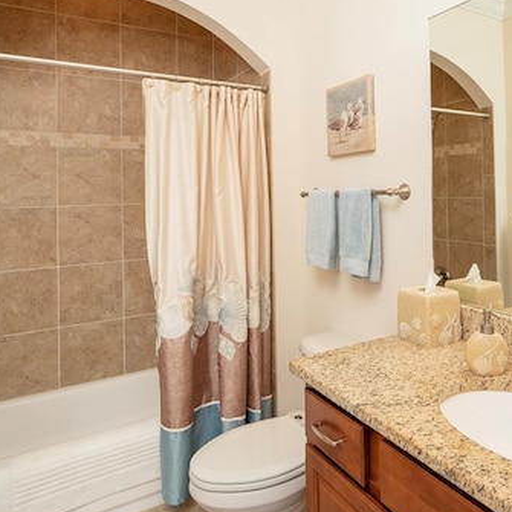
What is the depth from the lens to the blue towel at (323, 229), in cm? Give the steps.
Edge pixels: (321, 189), (322, 269)
Real size across the view ≈ 34.0 cm
Size in pixels = √((322 − 321)² + (269 − 189)²) = 80 px
Focal length ≈ 430 px
Distance from the camera = focal length × real size / size in pixels = 430 × 34.0 / 80 = 182.8 cm
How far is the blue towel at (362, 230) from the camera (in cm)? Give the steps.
Edge pixels: (358, 189), (360, 278)
Real size across the view ≈ 34.3 cm
Size in pixels = √((360 − 358)² + (278 − 189)²) = 89 px
Distance from the camera = focal length × real size / size in pixels = 430 × 34.3 / 89 = 165.7 cm
